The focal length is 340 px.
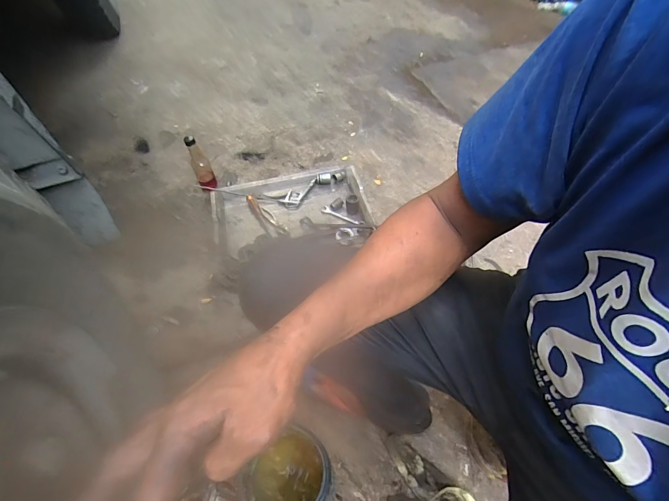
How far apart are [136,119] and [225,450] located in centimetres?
145.2

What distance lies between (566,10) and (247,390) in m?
2.429

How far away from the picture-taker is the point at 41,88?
4.779 feet

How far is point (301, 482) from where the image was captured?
0.613m

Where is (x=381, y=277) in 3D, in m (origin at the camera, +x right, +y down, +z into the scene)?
(0.043, 0.025, 0.308)

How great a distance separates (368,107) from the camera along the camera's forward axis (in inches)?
53.68

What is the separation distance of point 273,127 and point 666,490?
4.285 ft

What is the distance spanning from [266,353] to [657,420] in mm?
257

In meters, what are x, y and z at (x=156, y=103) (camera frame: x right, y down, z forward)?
(-0.718, -0.594, 1.379)

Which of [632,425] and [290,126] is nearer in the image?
[632,425]

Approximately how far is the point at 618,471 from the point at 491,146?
255 millimetres

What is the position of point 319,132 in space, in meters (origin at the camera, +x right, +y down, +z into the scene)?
(-0.054, -0.436, 1.261)

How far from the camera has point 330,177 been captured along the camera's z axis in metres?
1.087

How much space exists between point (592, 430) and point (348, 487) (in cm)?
51.0

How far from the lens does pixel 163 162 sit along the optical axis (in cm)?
117.9

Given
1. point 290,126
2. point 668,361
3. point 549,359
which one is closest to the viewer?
point 668,361

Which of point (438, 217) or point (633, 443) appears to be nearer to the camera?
point (633, 443)

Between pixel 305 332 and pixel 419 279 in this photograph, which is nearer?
pixel 305 332

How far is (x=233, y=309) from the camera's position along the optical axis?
83.0 cm

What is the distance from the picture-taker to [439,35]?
1.675m

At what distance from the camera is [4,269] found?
0.268 m

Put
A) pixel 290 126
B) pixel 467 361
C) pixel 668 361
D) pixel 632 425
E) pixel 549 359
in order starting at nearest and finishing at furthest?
pixel 668 361 < pixel 632 425 < pixel 549 359 < pixel 467 361 < pixel 290 126

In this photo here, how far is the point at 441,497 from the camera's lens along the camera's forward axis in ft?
1.976
